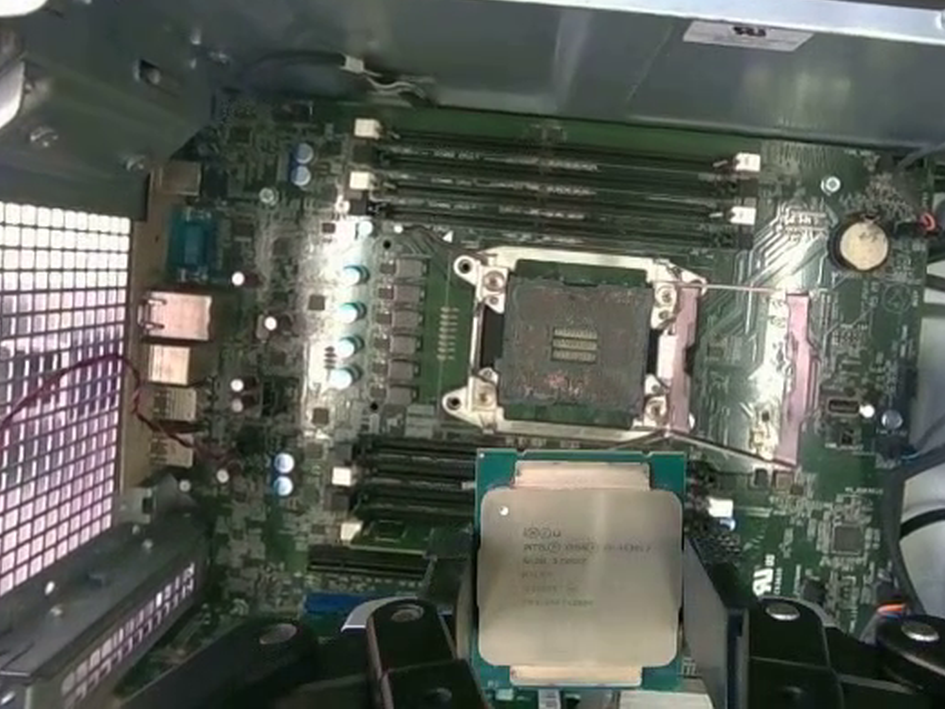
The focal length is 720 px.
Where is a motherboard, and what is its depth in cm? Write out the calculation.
Pixel: (399, 291)
Edges: (150, 387), (910, 399)
Span in the image = sqrt((910 - 150)^2 + (399 - 387)^2) = 760 px
True span ≈ 30.6 cm
Distance from the camera = focal length * true span / span in the image = 720 * 30.6 / 760 = 29.0 cm
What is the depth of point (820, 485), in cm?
30.1
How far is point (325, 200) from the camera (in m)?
0.294
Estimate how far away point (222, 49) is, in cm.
23.4
